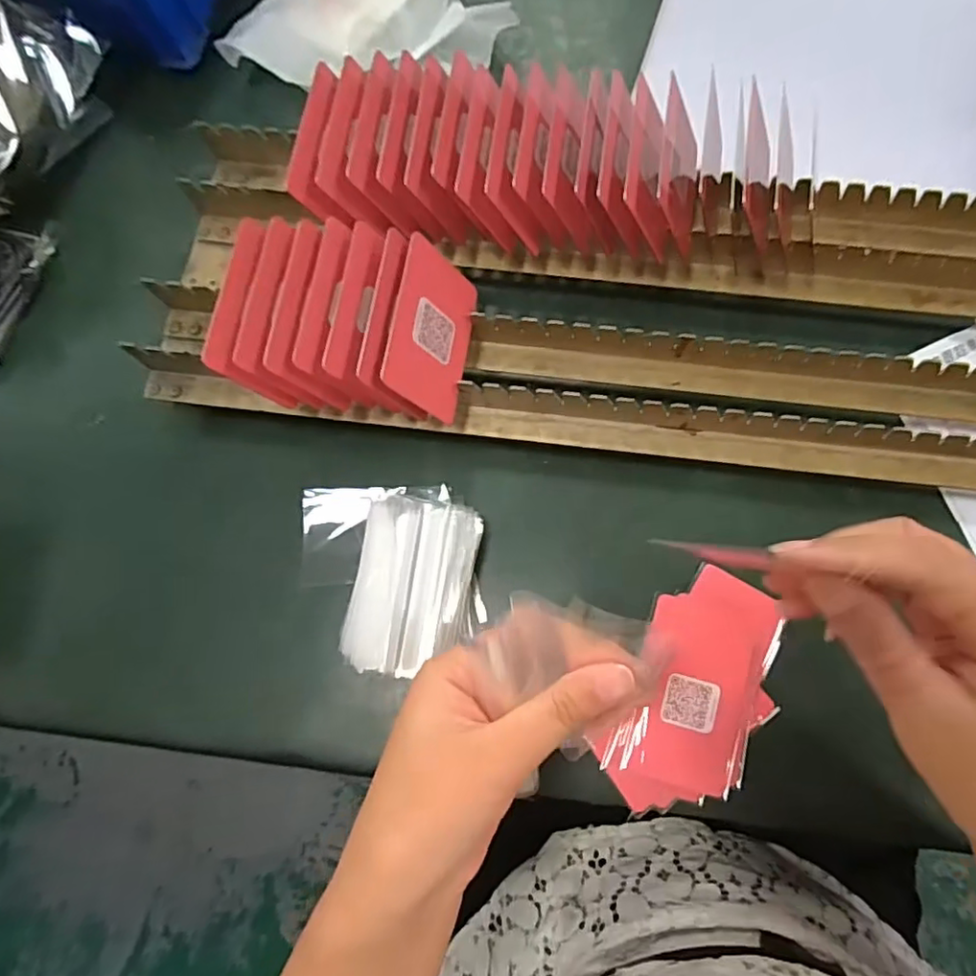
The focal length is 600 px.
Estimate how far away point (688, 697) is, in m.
0.328
